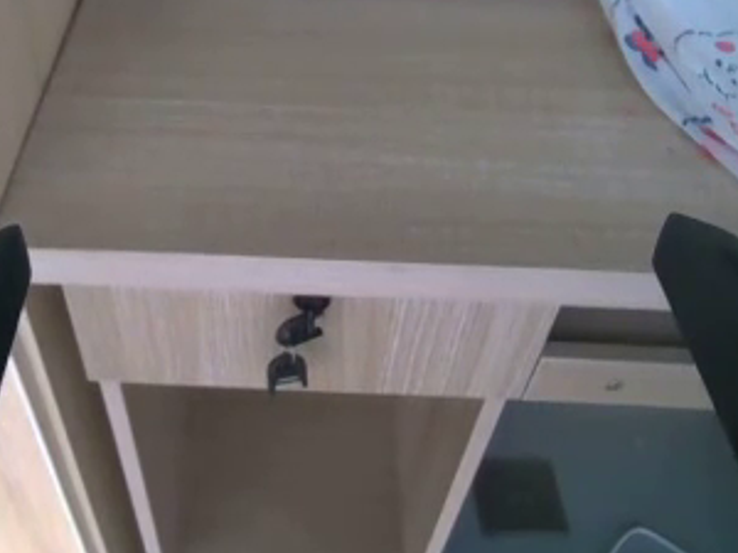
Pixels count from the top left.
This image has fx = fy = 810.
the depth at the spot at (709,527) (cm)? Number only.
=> 110.7
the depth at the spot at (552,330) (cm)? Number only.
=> 50.3
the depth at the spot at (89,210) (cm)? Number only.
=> 41.2
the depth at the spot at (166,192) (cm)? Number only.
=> 42.6
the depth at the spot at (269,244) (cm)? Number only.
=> 40.9
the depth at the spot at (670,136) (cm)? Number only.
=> 50.5
